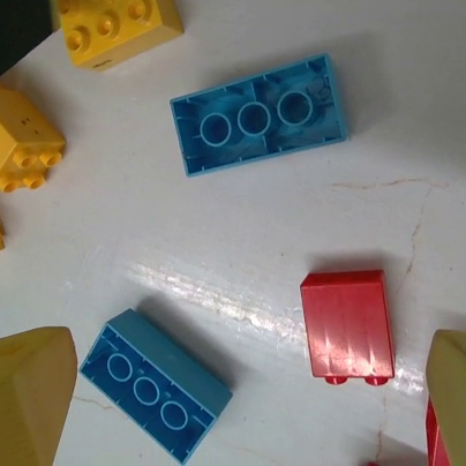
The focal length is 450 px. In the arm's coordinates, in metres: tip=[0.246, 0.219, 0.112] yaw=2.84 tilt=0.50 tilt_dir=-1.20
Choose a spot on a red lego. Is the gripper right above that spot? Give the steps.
Red lego: at (345, 327)
Spot straight below the gripper: (327, 251)
Offset right in the image ≈ 0.009 m
Offset up in the image ≈ -0.025 m
Image right, in the arm's axes = (cos(yaw), sin(yaw)) = (cos(2.84), sin(2.84)) = (-0.955, 0.297)
Image up, in the arm's axes = (-sin(yaw), cos(yaw)) = (-0.297, -0.955)
Move = offset right * image right + offset up * image up = 0.009 * (-0.955, 0.297) + (-0.025) * (-0.297, -0.955) = (-0.001, 0.027) m
New position = tip + move = (0.246, 0.219) + (-0.001, 0.027) = (0.245, 0.246) m
Length of the move = sqrt((-0.001)^2 + 0.027^2) = 0.027 m
Lined up (within 0.02 m)? 0.027 >= 0.02, so no
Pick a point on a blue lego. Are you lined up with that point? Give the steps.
Blue lego: at (156, 383)
Spot straight below the gripper: (327, 251)
Offset right in the image ≈ -0.070 m
Offset up in the image ≈ -0.060 m
Image right, in the arm's axes = (cos(yaw), sin(yaw)) = (cos(2.84), sin(2.84)) = (-0.955, 0.297)
Image up, in the arm's axes = (-sin(yaw), cos(yaw)) = (-0.297, -0.955)
Move = offset right * image right + offset up * image up = -0.070 * (-0.955, 0.297) + (-0.060) * (-0.297, -0.955) = (0.085, 0.037) m
New position = tip + move = (0.246, 0.219) + (0.085, 0.037) = (0.331, 0.256) m
Length of the move = sqrt(0.085^2 + 0.037^2) = 0.093 m
Lined up (within 0.02 m)? 0.093 >= 0.02, so no
